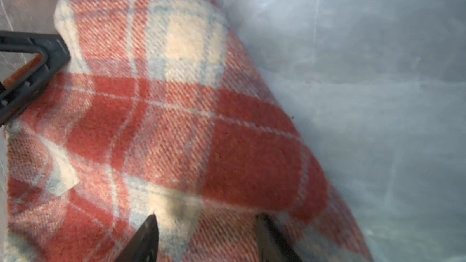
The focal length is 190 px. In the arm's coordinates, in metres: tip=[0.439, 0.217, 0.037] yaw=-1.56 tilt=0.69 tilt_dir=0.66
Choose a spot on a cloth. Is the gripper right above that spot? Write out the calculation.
Cloth: at (158, 129)
Spot straight below the gripper: (209, 219)
Offset right in the picture ~ -0.027 m
Offset up in the picture ~ 0.044 m
Picture right, in the arm's axes = (cos(yaw), sin(yaw)) = (cos(-1.56), sin(-1.56)) = (0.011, -1.000)
Picture up, in the arm's axes = (-sin(yaw), cos(yaw)) = (1.000, 0.011)
Move = offset right * picture right + offset up * picture up = -0.027 * (0.011, -1.000) + 0.044 * (1.000, 0.011) = (0.044, 0.027) m
Goal = tip + move = (0.439, 0.217) + (0.044, 0.027) = (0.483, 0.244) m
Length of the move = sqrt(0.044**2 + 0.027**2) = 0.052 m
Lined up (within 0.02 m)? 0.052 >= 0.02, so no
